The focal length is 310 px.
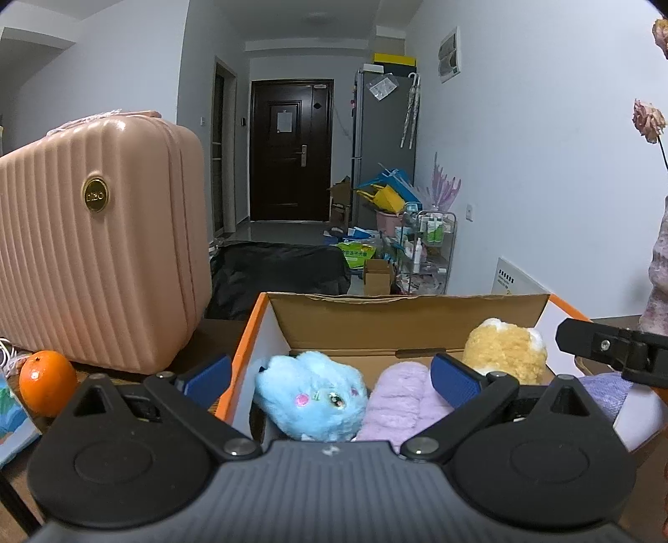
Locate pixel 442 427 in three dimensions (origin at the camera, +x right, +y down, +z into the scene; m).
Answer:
(0.027, 0.036, 0.067)

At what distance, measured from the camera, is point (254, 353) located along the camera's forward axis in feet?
0.715

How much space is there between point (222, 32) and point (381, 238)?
2901 mm

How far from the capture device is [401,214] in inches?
84.63

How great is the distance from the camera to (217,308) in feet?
3.376

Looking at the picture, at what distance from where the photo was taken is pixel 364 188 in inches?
102.00

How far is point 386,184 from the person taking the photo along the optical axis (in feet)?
8.066

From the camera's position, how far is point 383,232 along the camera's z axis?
2591 millimetres

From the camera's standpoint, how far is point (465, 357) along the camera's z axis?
0.193m

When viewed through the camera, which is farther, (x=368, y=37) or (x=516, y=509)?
(x=368, y=37)

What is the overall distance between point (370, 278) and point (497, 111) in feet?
4.139

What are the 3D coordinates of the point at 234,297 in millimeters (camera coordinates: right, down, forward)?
(-350, 64, 1076)

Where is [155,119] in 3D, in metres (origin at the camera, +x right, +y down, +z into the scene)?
(-0.152, -0.137, 0.211)

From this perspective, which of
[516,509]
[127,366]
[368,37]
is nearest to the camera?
[516,509]

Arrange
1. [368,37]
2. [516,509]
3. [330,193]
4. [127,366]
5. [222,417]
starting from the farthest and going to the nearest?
[330,193] > [368,37] > [127,366] > [222,417] > [516,509]

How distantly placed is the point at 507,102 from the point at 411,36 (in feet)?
7.033

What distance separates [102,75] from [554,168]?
3.340 m

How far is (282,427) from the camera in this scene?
19.3 centimetres

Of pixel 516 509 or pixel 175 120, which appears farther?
pixel 175 120

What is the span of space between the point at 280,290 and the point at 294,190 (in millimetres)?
3723

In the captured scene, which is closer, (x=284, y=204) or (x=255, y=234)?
(x=255, y=234)

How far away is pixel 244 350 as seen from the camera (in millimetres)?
201

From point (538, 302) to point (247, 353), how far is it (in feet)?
1.061
